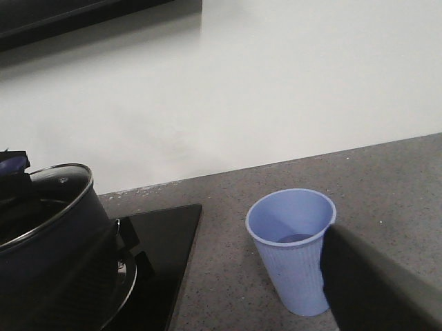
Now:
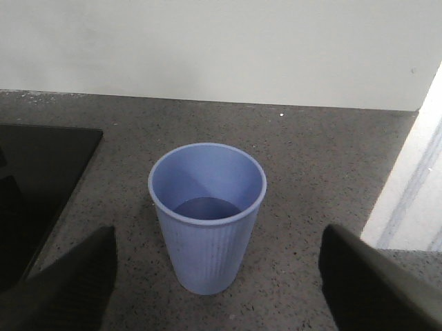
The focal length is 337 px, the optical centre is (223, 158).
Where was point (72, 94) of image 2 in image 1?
[172, 182]
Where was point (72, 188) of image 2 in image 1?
[188, 251]
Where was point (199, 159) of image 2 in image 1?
[280, 203]
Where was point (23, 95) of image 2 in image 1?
[137, 191]
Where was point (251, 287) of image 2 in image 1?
hidden
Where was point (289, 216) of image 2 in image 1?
[372, 242]
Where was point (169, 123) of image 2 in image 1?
[251, 187]
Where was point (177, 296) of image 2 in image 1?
[288, 321]
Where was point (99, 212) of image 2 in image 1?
[212, 265]
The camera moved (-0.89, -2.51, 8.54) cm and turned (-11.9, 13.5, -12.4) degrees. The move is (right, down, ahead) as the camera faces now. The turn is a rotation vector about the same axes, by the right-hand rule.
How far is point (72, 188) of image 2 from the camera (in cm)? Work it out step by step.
In image 1: (188, 251)
Lens distortion: small
With the camera's turn undone = (188, 251) rotated by (11.9, -13.5, 12.4) degrees = (95, 164)
Shift in y = 164 − 188 = -24 px
Pixels from centre = 164 − 158 = 6 px
Depth = (focal length × move down − pixels from centre × move ahead) / shift = (337 × (-2.51) − 6 × 8.54) / (-24) = (-845.87 − 51.24) / (-24) = -897.11 / (-24) = 37.4 cm
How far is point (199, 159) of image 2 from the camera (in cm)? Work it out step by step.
In image 1: (280, 203)
Lens distortion: small
With the camera's turn undone = (280, 203) rotated by (11.9, -13.5, 12.4) degrees = (197, 135)
Shift in y = 135 − 159 = -24 px
Pixels from centre = 135 − 158 = -23 px
Depth = (focal length × move down − pixels from centre × move ahead) / shift = (337 × (-2.51) − (-23) × 8.54) / (-24) = (-845.87 − (-196.42)) / (-24) = -649.45 / (-24) = 27.1 cm
